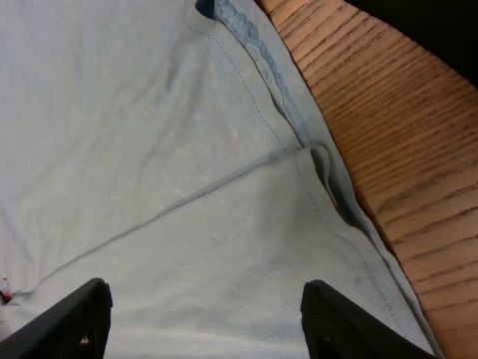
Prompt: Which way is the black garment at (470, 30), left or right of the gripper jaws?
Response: The answer is right.

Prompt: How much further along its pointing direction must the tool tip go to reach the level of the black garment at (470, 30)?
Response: 5 cm.

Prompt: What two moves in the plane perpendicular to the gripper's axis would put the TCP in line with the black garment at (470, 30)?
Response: Shift 9 cm to the right and 7 cm up.

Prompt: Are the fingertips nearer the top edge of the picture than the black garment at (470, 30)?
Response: No.

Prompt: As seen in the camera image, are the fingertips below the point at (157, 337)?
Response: No.

